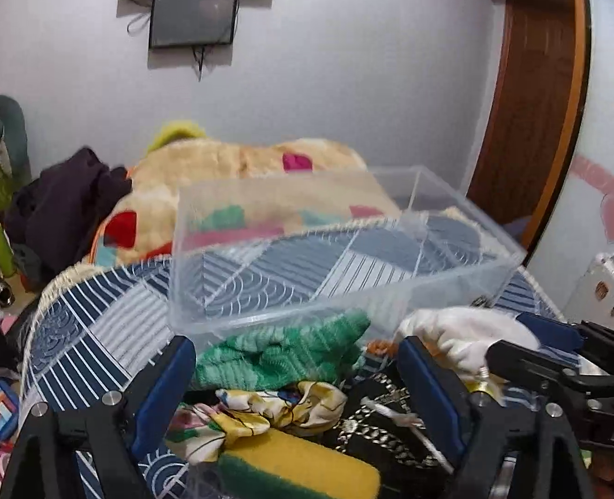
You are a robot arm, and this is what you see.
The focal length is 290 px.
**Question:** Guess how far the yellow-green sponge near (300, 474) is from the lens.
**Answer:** Around 82 millimeters.

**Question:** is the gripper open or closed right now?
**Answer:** the gripper looks open.

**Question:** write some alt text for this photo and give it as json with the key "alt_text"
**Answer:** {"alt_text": "a clear plastic bin on a blue patterned cloth, with a sponge, fabric items and a chain in front of it and black gripper parts at the bottom of the frame"}

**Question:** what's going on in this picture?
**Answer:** a robot gripper is facing a clear plastic bin on a blue and white patterned cloth, with a sponge and some crumpled fabric items in front of it and a bedroom-like space behind.

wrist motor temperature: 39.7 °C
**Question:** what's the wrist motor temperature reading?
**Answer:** it's reading 39.7 °c.

